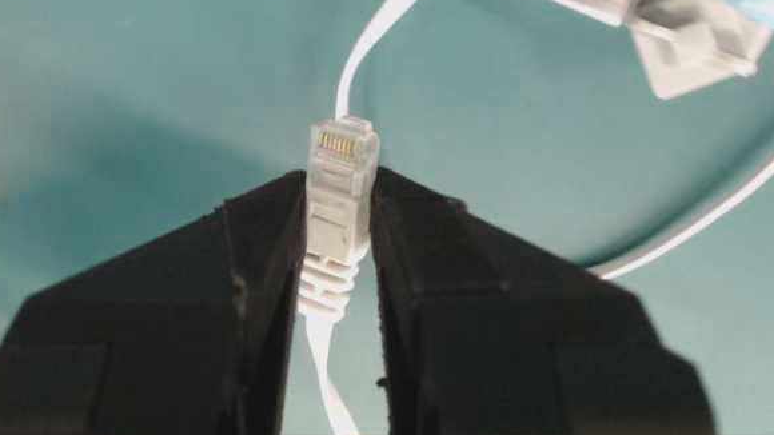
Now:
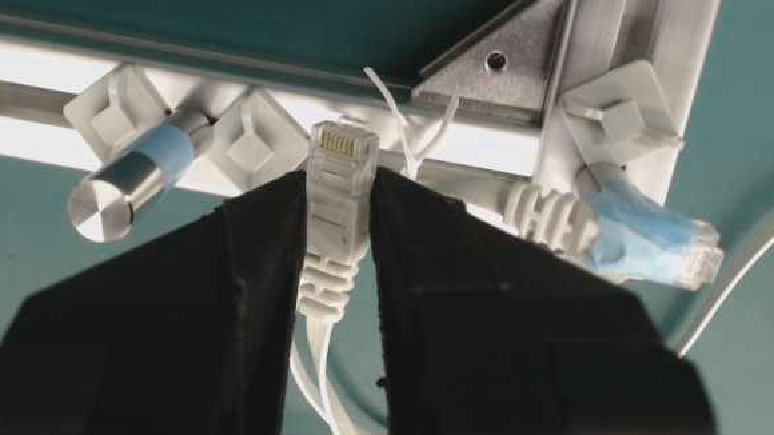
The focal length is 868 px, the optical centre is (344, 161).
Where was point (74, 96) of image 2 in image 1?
out of view
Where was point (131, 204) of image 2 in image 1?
out of view
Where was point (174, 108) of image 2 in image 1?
out of view
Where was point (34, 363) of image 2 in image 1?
on the gripper
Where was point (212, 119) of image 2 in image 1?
out of view
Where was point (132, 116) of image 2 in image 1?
out of view
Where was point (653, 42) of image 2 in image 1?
out of view
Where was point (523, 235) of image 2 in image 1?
out of view
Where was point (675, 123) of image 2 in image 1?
out of view
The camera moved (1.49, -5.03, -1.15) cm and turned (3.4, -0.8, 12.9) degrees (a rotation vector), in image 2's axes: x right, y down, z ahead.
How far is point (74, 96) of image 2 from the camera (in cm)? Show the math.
In image 1: out of view, so can't triangulate
Estimated depth ≈ 21.0 cm
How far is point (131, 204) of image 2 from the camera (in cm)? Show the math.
In image 1: out of view, so can't triangulate
Estimated depth ≈ 15.0 cm
